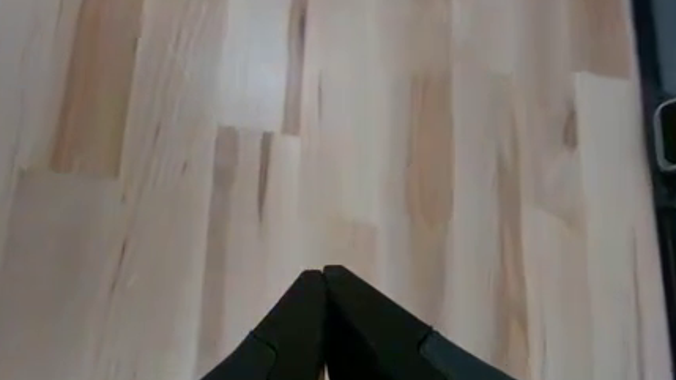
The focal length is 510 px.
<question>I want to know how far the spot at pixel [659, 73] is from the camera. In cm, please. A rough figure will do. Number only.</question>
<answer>37</answer>
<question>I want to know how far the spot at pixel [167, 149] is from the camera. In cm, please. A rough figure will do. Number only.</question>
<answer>24</answer>
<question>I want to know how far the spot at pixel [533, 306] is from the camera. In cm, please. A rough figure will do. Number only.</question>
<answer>29</answer>
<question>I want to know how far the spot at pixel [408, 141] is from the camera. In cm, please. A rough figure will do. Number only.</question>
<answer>29</answer>
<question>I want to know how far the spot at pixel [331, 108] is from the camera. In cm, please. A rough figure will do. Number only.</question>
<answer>28</answer>
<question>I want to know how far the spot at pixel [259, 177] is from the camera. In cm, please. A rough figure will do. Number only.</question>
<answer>25</answer>
